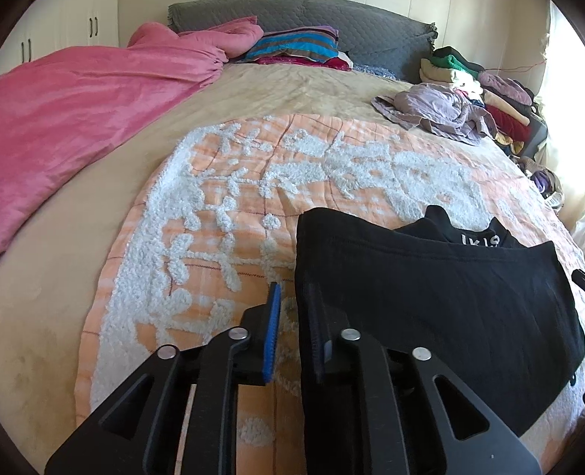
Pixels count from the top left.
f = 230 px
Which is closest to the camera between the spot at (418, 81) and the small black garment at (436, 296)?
The small black garment at (436, 296).
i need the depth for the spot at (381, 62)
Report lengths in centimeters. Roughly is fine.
130 centimeters.
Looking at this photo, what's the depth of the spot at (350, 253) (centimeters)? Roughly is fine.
15 centimeters.
